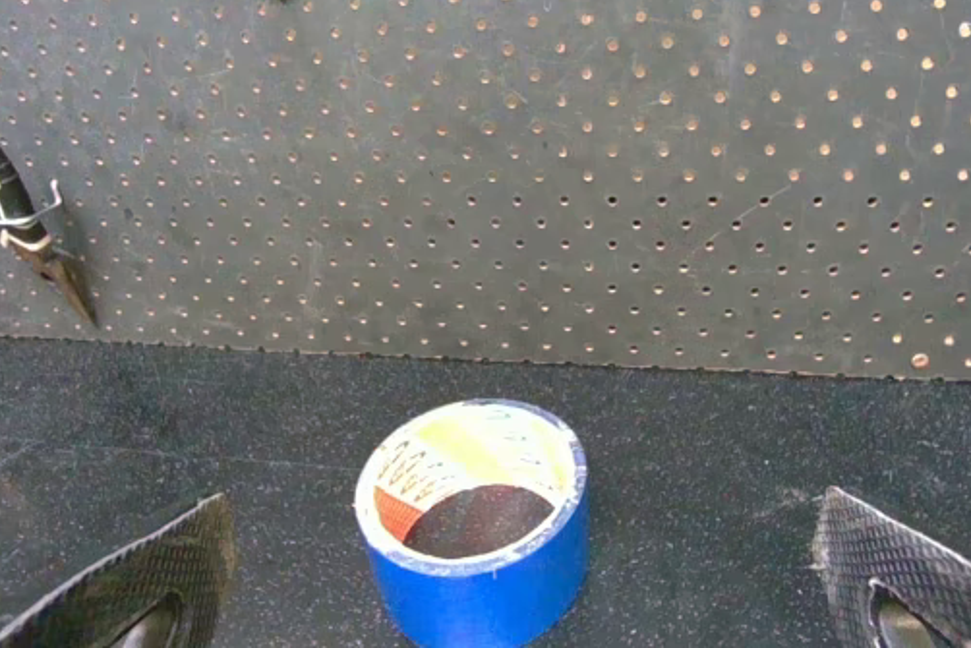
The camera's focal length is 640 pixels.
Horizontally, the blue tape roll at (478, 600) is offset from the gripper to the left.
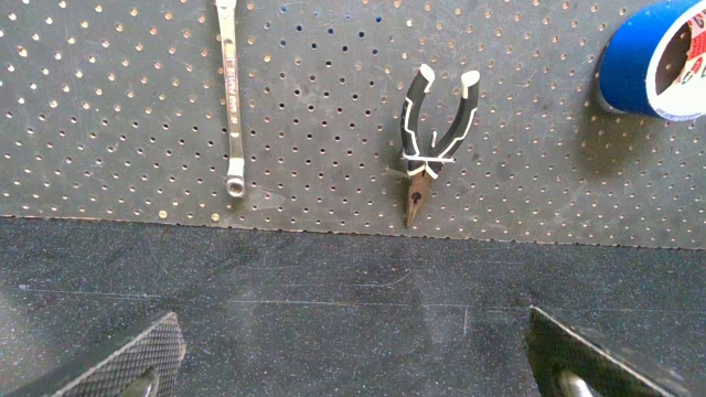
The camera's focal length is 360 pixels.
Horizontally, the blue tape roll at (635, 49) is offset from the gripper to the right.
